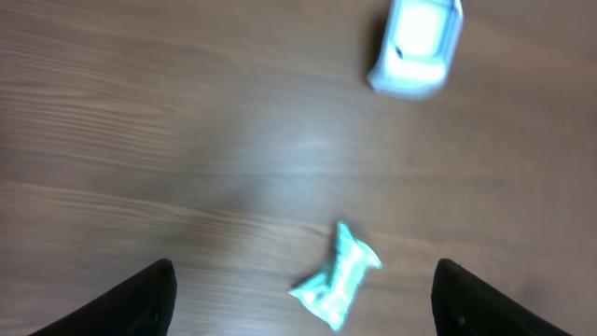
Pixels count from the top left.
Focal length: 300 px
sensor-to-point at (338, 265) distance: 42.7 centimetres
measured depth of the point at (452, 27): 39.4 centimetres
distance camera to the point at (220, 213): 41.1 centimetres
